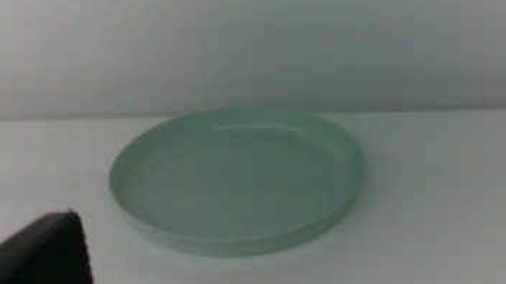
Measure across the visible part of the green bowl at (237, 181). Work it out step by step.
Physical size ≈ 18.6 cm
Edge pixels: (111, 182), (361, 182)
Size in the image = 361 − 111 = 250 px
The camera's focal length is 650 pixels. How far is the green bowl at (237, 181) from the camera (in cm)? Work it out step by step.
Distance = focal length × physical size ÷ size in the image = 650 × 18.6 ÷ 250 = 48.4 cm
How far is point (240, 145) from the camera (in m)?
0.552
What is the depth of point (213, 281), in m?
0.395
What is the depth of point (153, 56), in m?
0.649
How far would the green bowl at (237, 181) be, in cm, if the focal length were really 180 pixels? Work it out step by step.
Distance = focal length × physical size ÷ size in the image = 180 × 18.6 ÷ 250 = 13.4 cm
